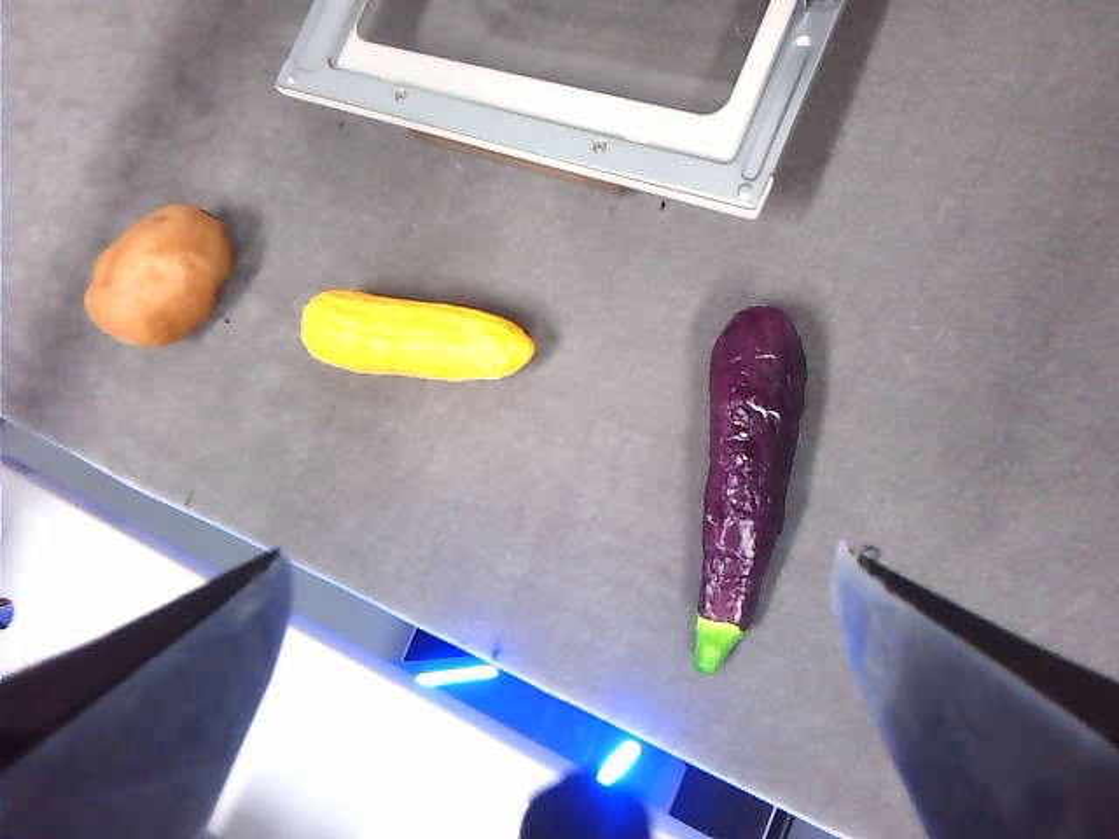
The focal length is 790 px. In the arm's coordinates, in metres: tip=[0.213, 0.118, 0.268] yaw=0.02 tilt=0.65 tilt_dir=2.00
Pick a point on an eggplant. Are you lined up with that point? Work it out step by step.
Eggplant: at (759, 371)
Where the gripper would land if lowered straight down: (718, 585)
Gap right in the picture: about 0.023 m
Gap up in the picture: about 0.092 m
Picture right, in the arm's axes = (cos(yaw), sin(yaw)) = (cos(0.02), sin(0.02)) = (1.000, 0.020)
Picture up, in the arm's axes = (-sin(yaw), cos(yaw)) = (-0.020, 1.000)
Move = gap right * picture right + gap up * picture up = 0.023 * (1.000, 0.020) + 0.092 * (-0.020, 1.000) = (0.021, 0.092) m
New position = tip + move = (0.213, 0.118) + (0.021, 0.092) = (0.234, 0.210) m
Length of the move = sqrt(0.021^2 + 0.092^2) = 0.094 m
Lined up (within 0.02 m)? 0.094 >= 0.02, so no
